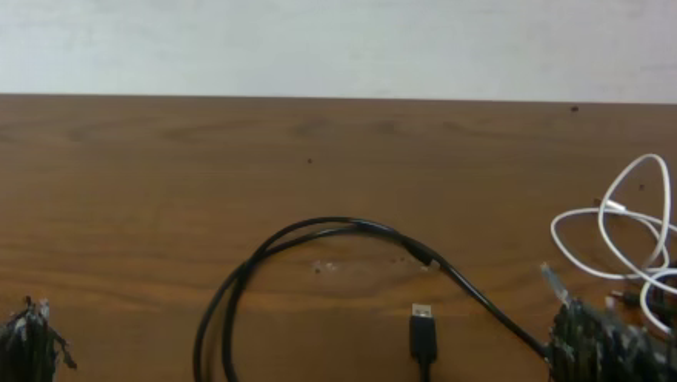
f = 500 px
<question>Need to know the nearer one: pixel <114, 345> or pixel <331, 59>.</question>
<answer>pixel <114, 345></answer>
